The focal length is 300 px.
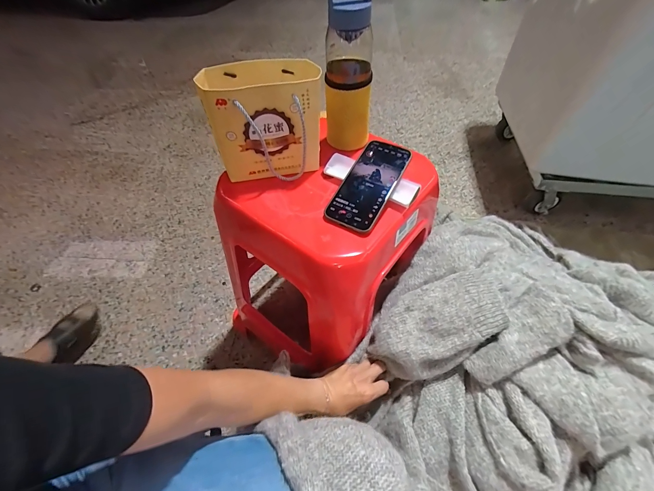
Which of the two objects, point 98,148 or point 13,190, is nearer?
point 13,190

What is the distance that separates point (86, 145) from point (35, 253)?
0.55m

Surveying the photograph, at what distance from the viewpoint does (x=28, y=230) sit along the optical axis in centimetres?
101.4

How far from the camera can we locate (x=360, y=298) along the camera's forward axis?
48.9cm

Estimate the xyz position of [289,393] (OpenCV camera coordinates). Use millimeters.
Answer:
(-55, 218, 442)

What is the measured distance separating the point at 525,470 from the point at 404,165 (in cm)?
48.3

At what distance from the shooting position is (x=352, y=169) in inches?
18.40

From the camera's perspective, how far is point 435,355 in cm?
47.8

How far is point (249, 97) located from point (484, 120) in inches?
54.96

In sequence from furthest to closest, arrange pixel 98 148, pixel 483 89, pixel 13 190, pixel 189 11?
pixel 189 11
pixel 483 89
pixel 98 148
pixel 13 190

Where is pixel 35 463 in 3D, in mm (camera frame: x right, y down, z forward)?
(-189, 141, 195)

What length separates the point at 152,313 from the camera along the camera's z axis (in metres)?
0.86

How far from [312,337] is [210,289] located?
1.505ft

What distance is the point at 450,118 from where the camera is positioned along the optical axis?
1447 mm

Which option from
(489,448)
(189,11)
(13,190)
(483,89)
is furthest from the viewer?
(189,11)

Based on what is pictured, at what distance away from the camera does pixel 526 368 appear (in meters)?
0.47

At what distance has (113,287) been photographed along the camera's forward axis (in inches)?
35.70

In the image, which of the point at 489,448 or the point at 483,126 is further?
the point at 483,126

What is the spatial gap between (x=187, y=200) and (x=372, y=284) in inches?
36.79

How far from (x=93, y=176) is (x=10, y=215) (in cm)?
28.4

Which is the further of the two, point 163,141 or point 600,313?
point 163,141

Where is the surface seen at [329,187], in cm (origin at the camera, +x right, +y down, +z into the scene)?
(0.5, -9.6, 49.4)

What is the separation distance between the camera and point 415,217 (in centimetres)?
48.4
